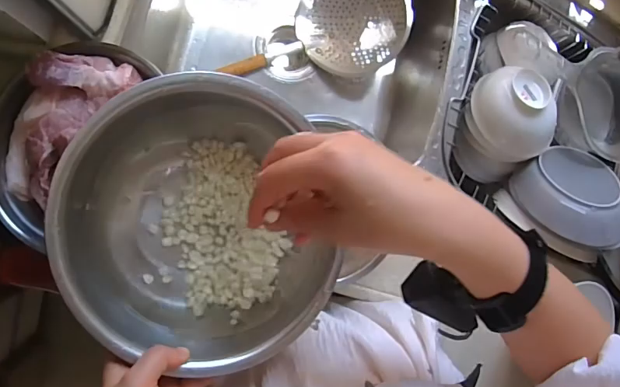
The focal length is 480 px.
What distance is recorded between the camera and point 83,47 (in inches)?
16.96

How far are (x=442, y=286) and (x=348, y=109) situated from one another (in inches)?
18.89

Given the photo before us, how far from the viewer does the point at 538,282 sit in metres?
0.282

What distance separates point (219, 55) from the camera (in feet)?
2.330

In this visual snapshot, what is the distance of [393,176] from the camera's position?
267 millimetres

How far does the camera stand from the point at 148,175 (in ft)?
1.293

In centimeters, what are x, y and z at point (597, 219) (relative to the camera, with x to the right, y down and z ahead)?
(35.9, 2.3, 51.1)

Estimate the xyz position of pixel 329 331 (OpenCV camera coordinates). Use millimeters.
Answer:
(20, 125, 424)

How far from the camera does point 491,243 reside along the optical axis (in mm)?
271

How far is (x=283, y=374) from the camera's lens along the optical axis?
372 mm

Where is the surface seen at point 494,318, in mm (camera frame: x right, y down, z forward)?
(126, 79, 293)

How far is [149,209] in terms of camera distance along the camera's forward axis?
39.5 cm

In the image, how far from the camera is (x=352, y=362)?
1.274 feet
